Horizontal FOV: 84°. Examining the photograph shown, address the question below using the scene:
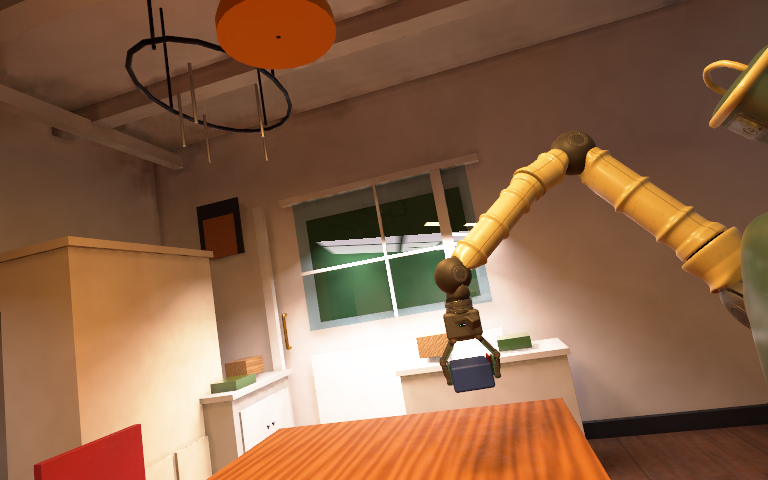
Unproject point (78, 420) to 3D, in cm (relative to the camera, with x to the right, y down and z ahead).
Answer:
(-155.5, 91.9, 216.8)

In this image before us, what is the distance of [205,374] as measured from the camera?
3.120 metres

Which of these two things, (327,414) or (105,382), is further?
(327,414)

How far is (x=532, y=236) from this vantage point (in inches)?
138.22

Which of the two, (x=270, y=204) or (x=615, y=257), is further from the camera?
(x=270, y=204)

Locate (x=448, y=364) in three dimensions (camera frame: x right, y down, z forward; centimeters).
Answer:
(14.4, 27.8, 95.2)

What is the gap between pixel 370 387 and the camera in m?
3.644

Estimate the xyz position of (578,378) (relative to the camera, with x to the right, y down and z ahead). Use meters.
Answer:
(1.520, 1.083, 3.329)

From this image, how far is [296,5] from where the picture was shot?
146.3 cm

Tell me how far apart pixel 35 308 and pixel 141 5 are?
71.33 inches

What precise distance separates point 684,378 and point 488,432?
8.996ft

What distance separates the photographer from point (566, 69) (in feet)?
11.706

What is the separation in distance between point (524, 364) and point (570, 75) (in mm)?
2409

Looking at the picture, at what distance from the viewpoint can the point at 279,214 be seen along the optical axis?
409.8 centimetres

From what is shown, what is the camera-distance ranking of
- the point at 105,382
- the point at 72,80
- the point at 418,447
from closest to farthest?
the point at 418,447 → the point at 105,382 → the point at 72,80

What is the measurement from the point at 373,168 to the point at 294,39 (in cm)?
228.2

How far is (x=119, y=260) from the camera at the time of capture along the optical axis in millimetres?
2591

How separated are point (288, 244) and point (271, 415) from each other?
1505 mm

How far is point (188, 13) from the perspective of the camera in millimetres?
2613

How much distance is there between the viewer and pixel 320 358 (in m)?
3.778

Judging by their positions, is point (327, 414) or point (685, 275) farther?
point (327, 414)

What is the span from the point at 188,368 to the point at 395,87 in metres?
2.894

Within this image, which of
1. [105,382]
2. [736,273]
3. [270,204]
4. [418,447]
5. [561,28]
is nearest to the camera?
[736,273]
